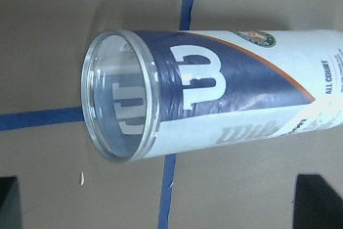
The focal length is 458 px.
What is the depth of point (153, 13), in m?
0.301
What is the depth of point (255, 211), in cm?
40.6
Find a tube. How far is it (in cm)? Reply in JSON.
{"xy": [223, 91], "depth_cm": 24.8}
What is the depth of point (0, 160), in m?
0.271
